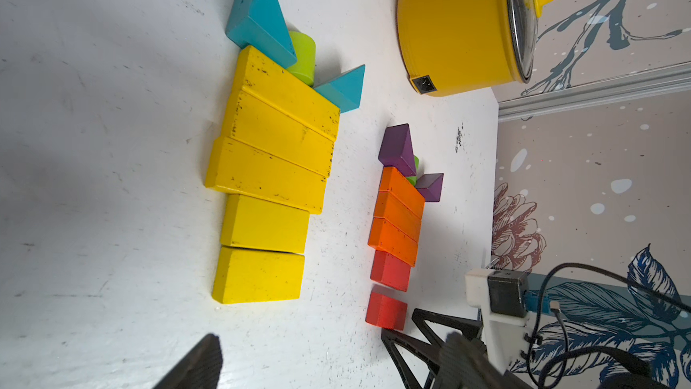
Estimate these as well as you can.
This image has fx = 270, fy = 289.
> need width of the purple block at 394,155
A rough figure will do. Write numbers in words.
Thirty-six millimetres.
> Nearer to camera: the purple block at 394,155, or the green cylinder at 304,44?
The green cylinder.
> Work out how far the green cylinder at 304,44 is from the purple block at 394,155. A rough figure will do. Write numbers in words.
One hundred forty-two millimetres.
